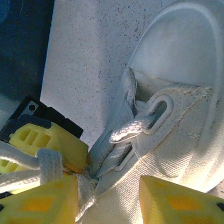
Measured from the fingertips in the gripper frame, the sneaker seen at (190, 118) lies 0.039 metres right, 0.031 metres up and 0.011 metres forward.
